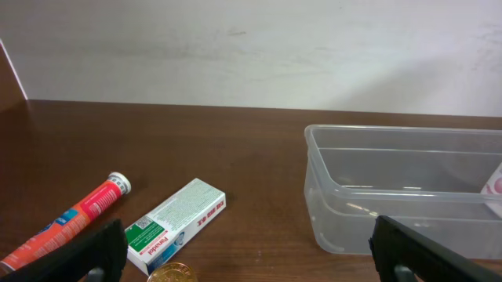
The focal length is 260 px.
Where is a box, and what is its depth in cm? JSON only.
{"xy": [162, 231], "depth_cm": 26.8}
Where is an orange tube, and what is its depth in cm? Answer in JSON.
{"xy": [68, 224], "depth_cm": 27.5}
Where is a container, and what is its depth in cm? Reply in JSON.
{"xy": [409, 173], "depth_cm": 36.3}
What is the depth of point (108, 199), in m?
0.317
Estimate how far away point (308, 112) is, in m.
0.620
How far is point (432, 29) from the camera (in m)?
0.540
